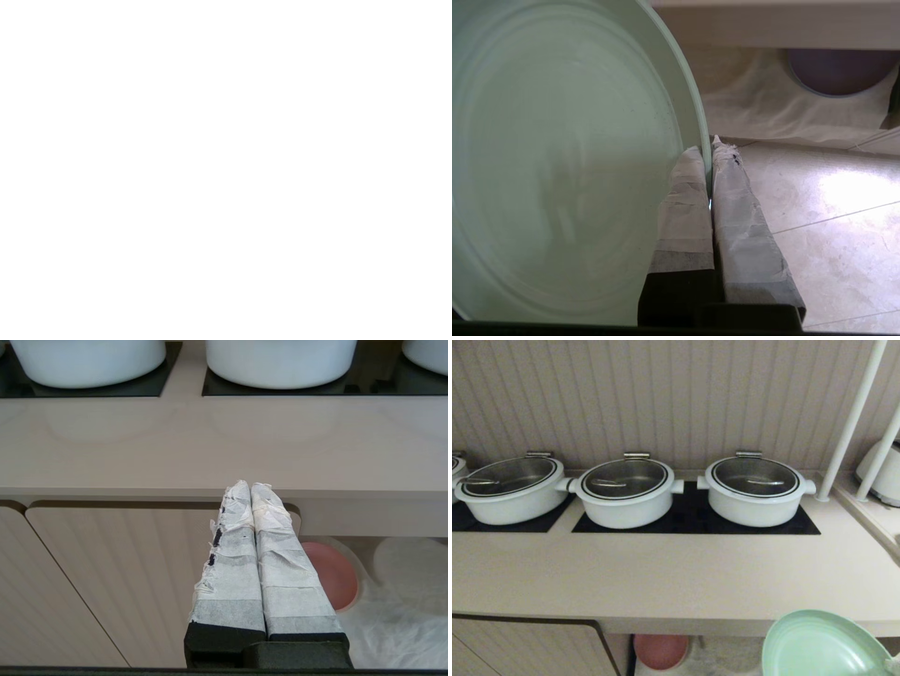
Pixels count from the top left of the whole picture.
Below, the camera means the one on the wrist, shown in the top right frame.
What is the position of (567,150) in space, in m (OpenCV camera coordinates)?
(-0.061, -0.010, 0.172)

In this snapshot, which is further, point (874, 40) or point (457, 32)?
point (874, 40)

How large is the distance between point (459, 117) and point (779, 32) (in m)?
0.22

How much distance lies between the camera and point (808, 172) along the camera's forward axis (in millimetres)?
1001

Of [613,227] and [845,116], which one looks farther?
[845,116]

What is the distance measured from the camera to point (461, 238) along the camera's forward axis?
18.3 cm

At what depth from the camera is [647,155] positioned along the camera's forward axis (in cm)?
15.8

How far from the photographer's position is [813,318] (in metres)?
0.97

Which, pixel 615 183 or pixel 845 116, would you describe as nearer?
pixel 615 183

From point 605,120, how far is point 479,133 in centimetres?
8.1

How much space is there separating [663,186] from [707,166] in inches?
1.51

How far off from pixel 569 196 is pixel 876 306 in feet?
3.64

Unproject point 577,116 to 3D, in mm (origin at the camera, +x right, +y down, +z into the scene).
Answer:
(-54, -28, 167)

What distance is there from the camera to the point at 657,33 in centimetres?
12.9

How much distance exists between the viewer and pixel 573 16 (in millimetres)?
152

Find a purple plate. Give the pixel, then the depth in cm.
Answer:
(842, 70), 54.6 cm

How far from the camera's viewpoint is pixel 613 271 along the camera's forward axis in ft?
0.56

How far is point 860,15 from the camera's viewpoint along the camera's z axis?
18.7 centimetres
